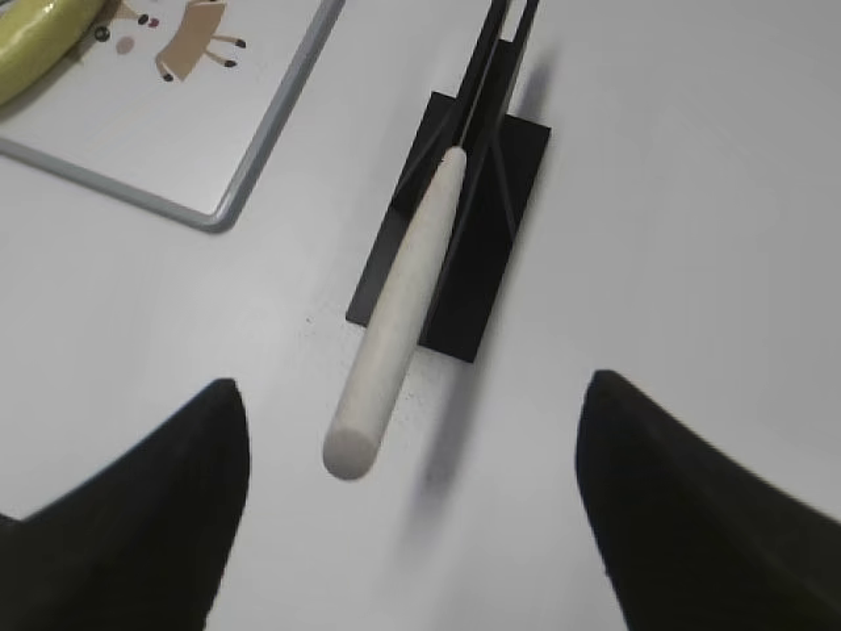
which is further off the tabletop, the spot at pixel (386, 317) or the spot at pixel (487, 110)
It's the spot at pixel (386, 317).
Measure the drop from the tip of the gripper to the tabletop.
The drop is 9.6 inches.
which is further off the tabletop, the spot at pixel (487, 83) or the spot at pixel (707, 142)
It's the spot at pixel (487, 83).
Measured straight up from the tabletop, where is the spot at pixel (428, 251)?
It's 5.7 inches up.
